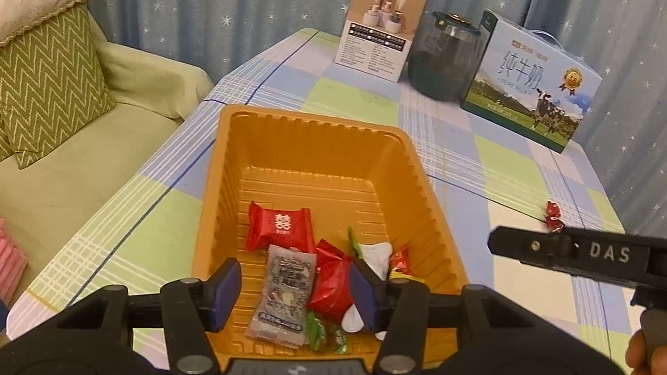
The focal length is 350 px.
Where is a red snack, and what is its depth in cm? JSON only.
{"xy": [281, 228], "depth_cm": 30.8}
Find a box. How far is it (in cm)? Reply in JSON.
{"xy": [383, 15], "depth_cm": 57.6}
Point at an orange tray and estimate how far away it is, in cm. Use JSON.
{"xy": [360, 175], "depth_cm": 41.3}
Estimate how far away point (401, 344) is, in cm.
6.7
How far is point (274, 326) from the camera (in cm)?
24.2
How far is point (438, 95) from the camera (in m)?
0.625
